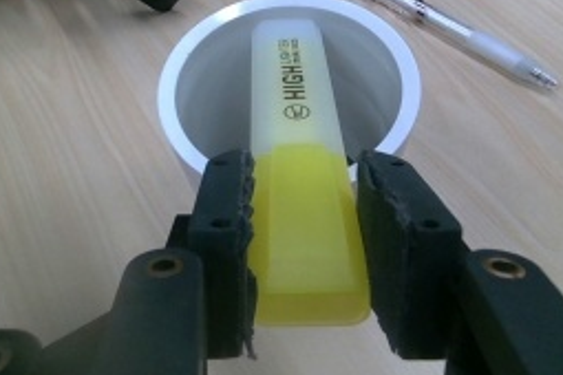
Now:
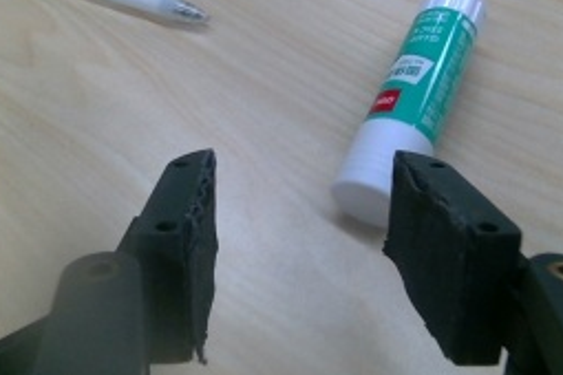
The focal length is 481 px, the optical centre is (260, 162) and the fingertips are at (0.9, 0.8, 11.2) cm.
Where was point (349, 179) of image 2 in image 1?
out of view
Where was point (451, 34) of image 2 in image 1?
out of view
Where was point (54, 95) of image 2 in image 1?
[421, 118]
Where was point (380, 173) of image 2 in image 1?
out of view
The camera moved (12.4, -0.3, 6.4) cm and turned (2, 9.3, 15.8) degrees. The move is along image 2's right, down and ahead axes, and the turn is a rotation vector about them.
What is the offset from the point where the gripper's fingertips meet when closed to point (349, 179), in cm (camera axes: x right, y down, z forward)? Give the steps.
In image 1: out of view, so can't triangulate
Depth ≈ 14.3 cm
Right of the camera = (x - centre x) * depth / focal length = (349 - 260) * 14.3 / 481 = 2.6 cm
Down from the camera = (y - centre y) * depth / focal length = (179 - 162) * 14.3 / 481 = 0.5 cm
Offset = (right, down, depth) - fingertips = (2.6, 0.5, 14.3) - (0.9, 0.8, 11.2) = (1.7, -0.3, 3.1) cm
Would the fingertips close on that exact spot? no
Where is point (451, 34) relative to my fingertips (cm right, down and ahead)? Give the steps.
In image 1: out of view, so can't triangulate
Depth ≈ 16.7 cm
Right of the camera = (x - centre x) * depth / focal length = (451 - 260) * 16.7 / 481 = 6.6 cm
Down from the camera = (y - centre y) * depth / focal length = (34 - 162) * 16.7 / 481 = -4.4 cm
Offset = (right, down, depth) - fingertips = (6.6, -4.4, 16.7) - (0.9, 0.8, 11.2) = (5.7, -5.2, 5.5) cm
Would the fingertips close on that exact spot? no
